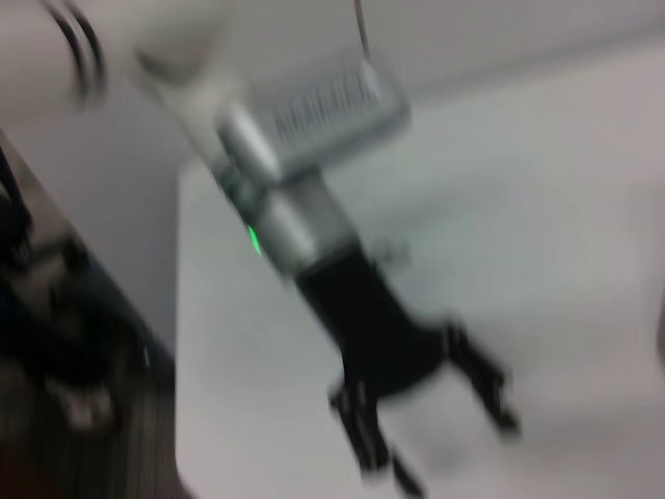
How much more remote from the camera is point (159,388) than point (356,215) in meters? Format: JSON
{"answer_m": 0.932}
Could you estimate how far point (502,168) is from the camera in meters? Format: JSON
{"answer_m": 0.644}
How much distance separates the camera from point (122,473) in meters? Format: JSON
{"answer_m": 1.422}
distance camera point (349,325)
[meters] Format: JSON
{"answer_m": 0.352}
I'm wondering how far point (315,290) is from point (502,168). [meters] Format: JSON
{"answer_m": 0.361}
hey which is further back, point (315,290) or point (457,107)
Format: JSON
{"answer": "point (457,107)"}
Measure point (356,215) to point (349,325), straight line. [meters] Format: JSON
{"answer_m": 0.296}
